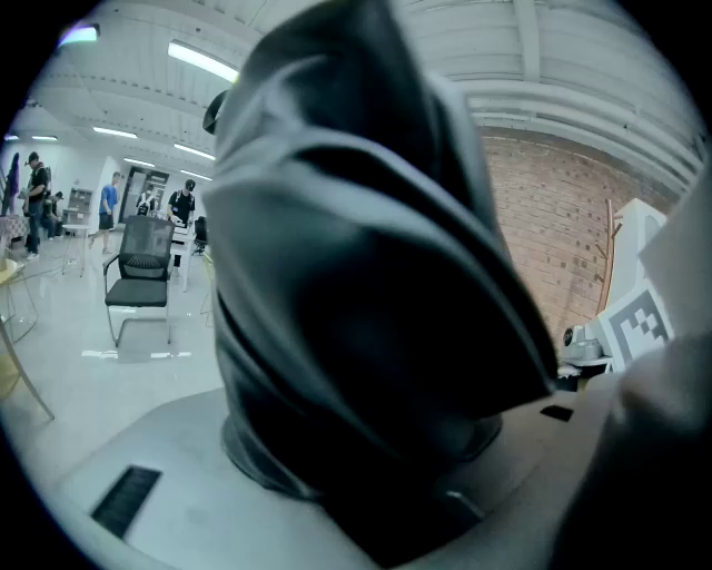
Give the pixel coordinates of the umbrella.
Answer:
(356, 291)

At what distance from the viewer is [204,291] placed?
6.133 feet
